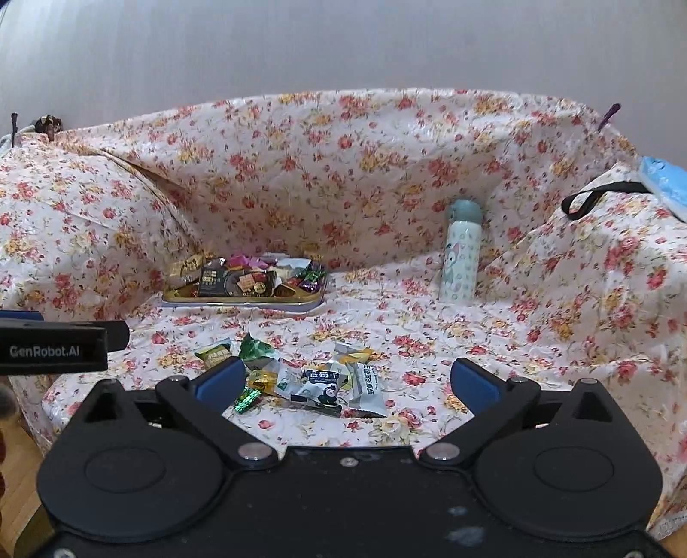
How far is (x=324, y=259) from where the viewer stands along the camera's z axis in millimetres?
685

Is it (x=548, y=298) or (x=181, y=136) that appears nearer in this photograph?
(x=548, y=298)

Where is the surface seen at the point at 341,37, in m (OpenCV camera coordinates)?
(-0.020, -0.479, 0.500)

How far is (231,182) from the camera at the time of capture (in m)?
0.58

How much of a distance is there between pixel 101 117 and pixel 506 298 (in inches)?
41.28

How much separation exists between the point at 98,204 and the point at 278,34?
1.603 feet

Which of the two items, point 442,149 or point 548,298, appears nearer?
point 548,298

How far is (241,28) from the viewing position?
49.4cm

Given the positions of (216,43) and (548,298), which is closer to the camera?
(548,298)

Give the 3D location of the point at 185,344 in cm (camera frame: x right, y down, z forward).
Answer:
(-24.5, 9.4, 42.3)

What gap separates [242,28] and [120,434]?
0.74 meters

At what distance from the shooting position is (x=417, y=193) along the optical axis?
567 millimetres

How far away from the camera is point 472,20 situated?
460mm

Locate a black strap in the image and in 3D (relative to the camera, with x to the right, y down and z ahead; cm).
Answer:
(585, 207), at (36.5, -11.5, 39.2)

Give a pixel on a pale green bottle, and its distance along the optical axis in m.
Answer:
(460, 253), 0.540 m

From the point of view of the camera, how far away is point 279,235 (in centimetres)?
66.0

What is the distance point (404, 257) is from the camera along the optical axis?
25.94 inches

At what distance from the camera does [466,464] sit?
0.174 ft

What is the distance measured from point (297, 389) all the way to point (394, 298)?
0.916 ft
